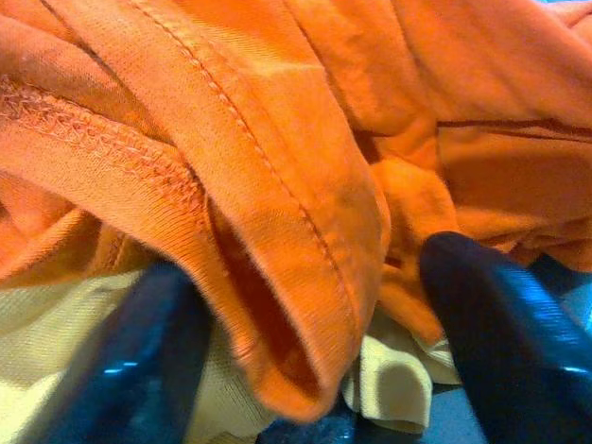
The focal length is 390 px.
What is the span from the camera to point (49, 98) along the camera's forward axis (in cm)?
7.5

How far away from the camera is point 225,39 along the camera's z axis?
0.083m

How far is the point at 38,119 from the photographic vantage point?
75 mm

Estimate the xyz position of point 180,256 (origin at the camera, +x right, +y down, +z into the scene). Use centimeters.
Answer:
(-2.2, 0.7, 7.2)

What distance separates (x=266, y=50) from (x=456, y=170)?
0.070 meters

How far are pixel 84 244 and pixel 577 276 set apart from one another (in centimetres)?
16.3

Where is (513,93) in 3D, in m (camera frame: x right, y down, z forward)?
(0.058, -0.034, 0.102)

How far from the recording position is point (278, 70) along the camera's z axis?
84mm

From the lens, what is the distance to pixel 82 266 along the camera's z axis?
0.287 feet

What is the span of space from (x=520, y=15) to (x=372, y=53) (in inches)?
1.43

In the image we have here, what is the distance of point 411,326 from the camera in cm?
12.9

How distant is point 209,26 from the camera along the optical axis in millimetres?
83

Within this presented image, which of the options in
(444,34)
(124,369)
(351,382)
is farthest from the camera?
(351,382)

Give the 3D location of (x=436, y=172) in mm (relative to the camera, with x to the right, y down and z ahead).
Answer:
(45, -16, 122)

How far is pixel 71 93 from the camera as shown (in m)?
0.074

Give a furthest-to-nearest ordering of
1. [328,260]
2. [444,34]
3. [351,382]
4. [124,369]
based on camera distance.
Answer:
[351,382], [444,34], [328,260], [124,369]

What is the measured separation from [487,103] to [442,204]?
0.032 metres

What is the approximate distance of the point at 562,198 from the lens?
11.4 centimetres

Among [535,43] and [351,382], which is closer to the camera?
[535,43]

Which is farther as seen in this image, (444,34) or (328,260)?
(444,34)

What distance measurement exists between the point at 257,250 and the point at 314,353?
0.024 m
